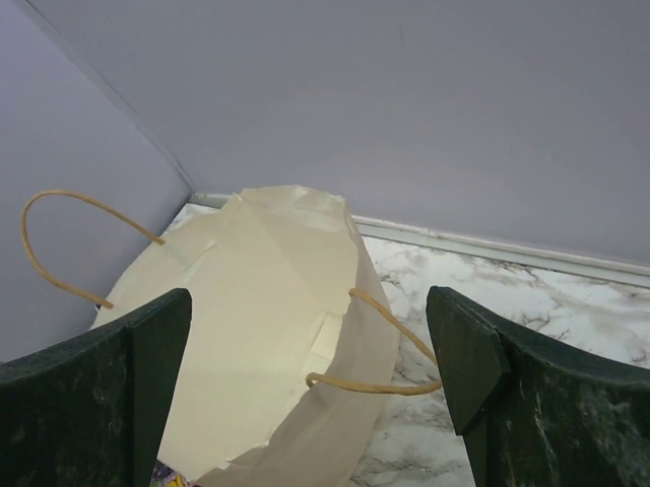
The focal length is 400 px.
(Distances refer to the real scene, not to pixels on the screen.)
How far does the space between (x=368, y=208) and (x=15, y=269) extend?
0.639 meters

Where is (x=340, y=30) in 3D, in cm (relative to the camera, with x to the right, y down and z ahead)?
(1.5, -23.8, 44.1)

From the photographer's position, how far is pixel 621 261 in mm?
522

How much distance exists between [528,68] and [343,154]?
0.293 meters

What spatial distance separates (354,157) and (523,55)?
281 millimetres

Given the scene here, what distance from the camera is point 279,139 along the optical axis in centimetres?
66.2

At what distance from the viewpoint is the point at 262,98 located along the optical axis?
1.957 feet

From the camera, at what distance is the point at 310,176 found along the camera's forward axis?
71.1cm

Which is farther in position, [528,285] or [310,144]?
[310,144]

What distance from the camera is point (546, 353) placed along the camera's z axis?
0.084 meters

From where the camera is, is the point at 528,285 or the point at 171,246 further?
the point at 528,285

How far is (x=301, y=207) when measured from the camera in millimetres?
376

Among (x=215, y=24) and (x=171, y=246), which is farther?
(x=215, y=24)

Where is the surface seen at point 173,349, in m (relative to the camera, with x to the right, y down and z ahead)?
(-0.050, 0.034, 0.130)

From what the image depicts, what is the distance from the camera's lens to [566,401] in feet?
0.218

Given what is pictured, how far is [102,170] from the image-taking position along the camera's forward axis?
31.54 inches

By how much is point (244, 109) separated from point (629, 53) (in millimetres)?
496

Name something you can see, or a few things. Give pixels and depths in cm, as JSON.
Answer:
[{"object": "bag", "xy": [254, 335], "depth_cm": 46.9}]
